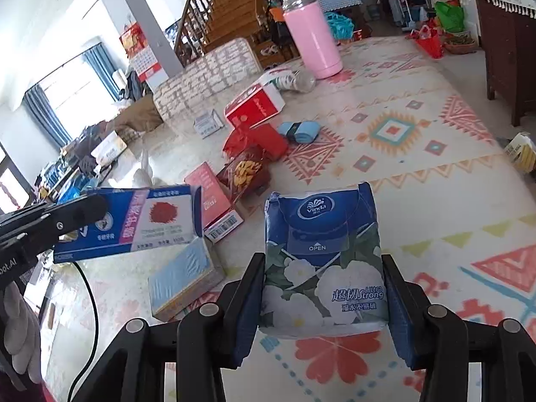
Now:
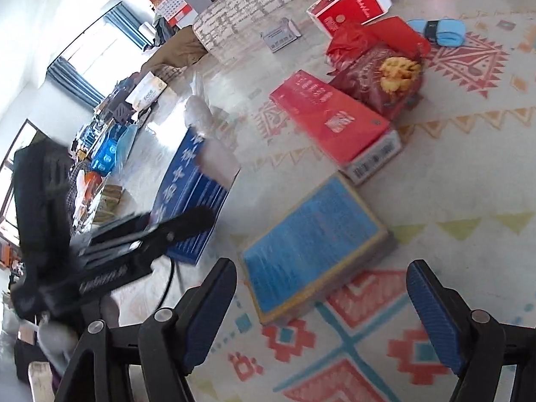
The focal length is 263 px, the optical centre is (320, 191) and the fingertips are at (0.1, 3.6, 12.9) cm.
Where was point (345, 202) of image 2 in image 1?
[200, 252]
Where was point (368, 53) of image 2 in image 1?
[240, 154]
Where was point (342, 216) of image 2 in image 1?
[196, 259]
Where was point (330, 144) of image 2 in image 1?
[201, 217]
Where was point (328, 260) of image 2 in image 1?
[185, 282]
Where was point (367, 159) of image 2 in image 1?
[218, 227]
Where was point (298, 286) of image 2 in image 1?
[170, 296]
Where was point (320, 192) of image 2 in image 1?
[191, 245]
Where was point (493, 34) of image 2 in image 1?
[343, 128]
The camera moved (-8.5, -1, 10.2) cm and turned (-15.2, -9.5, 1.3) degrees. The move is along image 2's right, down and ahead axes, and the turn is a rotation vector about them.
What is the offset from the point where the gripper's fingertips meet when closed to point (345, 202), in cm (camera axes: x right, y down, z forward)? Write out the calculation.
In image 1: (200, 252)
Lens distortion: too large to triangulate
Depth ≈ 14.1 cm
Right of the camera = (x - centre x) × depth / focal length = (345 - 320) × 14.1 / 263 = 1.3 cm
Down from the camera = (y - centre y) × depth / focal length = (202 - 191) × 14.1 / 263 = 0.6 cm
From the fingertips = (right, down, depth) - fingertips = (1.3, 0.6, 14.1) - (0.1, 3.6, 12.9) = (1.2, -3.0, 1.2) cm
Is that point where the fingertips would close? no
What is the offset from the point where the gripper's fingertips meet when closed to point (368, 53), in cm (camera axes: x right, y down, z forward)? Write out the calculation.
In image 1: (240, 154)
Lens distortion: too large to triangulate
Depth ≈ 18.2 cm
Right of the camera ≈ 3.7 cm
Down from the camera ≈ -10.7 cm
From the fingertips = (right, down, depth) - fingertips = (3.7, -10.7, 18.2) - (0.1, 3.6, 12.9) = (3.6, -14.3, 5.3) cm
Is that point where the fingertips would close? no
